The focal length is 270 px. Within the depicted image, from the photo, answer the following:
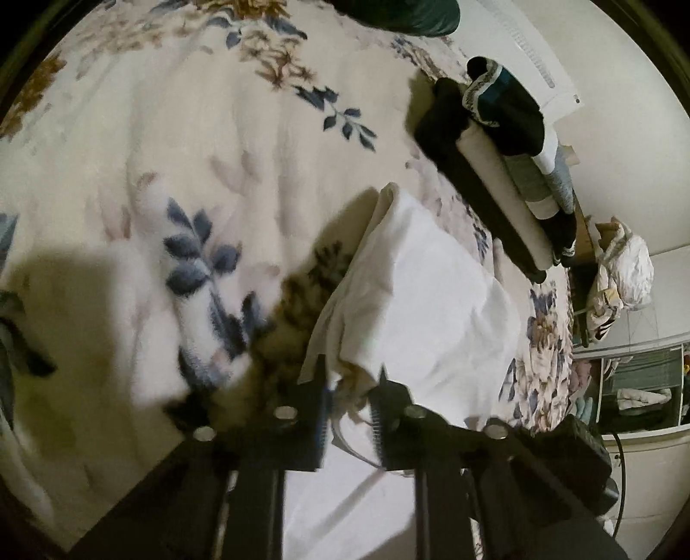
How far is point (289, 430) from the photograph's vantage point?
7.0cm

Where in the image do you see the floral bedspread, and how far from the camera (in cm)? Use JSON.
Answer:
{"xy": [173, 151], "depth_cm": 9.3}

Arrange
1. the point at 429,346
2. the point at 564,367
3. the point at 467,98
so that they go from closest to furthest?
the point at 429,346 < the point at 467,98 < the point at 564,367

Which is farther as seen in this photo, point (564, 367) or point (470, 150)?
point (564, 367)

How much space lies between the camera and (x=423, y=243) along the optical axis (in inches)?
6.46

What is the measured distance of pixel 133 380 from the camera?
73mm

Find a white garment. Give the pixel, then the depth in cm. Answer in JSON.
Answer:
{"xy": [424, 297], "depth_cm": 15.8}

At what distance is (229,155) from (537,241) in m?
0.374

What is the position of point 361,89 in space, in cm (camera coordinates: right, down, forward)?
(1.2, -18.5, 18.9)

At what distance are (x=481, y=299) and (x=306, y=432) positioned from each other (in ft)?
0.606

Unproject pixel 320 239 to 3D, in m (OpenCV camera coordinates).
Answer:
(-0.015, -0.029, 0.142)

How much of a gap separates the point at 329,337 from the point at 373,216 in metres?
0.089

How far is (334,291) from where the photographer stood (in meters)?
0.139

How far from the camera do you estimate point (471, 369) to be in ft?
0.590

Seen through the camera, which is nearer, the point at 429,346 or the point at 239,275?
the point at 239,275

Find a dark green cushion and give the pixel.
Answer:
[402,13]

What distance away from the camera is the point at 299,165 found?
0.450 feet

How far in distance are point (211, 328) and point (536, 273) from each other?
0.436 meters

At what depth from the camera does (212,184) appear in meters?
0.106

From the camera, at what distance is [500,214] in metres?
0.284
